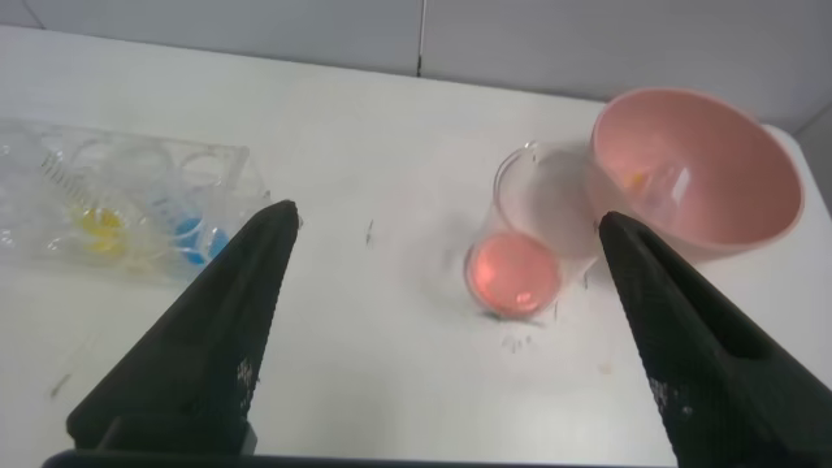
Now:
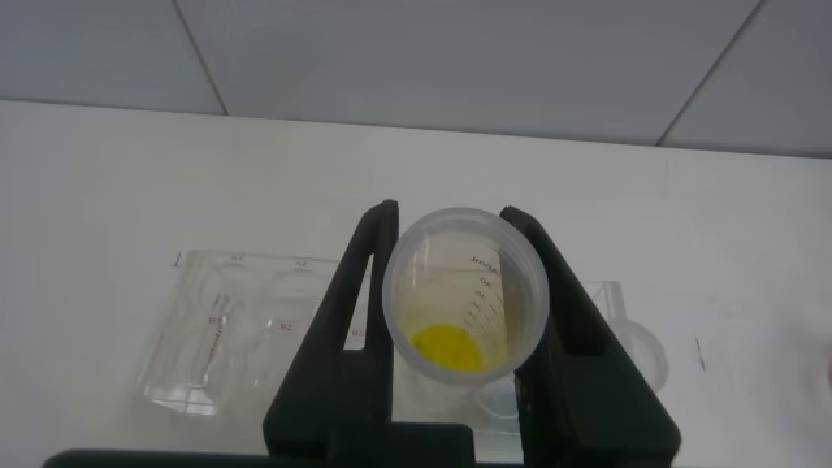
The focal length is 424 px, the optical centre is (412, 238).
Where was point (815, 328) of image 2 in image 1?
[476, 219]
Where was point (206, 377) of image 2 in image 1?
out of view
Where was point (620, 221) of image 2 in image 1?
[351, 131]
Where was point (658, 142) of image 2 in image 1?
[417, 72]
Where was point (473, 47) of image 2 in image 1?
out of view
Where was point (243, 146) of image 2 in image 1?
[51, 55]
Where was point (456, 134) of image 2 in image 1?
[241, 57]
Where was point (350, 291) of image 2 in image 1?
on the gripper
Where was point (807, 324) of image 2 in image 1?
[471, 216]
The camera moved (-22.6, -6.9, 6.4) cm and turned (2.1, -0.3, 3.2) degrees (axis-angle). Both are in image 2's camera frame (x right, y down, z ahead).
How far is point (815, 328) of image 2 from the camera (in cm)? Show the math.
Match in image 1: (476, 219)
Lens distortion: small
Corrected for the turn = (476, 219) rotated by (-2.1, 0.3, -3.2) degrees = (477, 231)
Disparity in x = 477 - 815 = -338 px
Pixels from centre = 477 - 412 = 65 px
Depth = (focal length × move right - pixels from centre × move ahead) / disparity = (424 × (-22.6) - 65 × 6.4) / (-338) = (-9582.4 - 416) / (-338) = -9998.4 / (-338) = 29.6 cm
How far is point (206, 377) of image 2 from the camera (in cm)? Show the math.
Match in image 1: out of view, so can't triangulate
Depth ≈ 26.6 cm
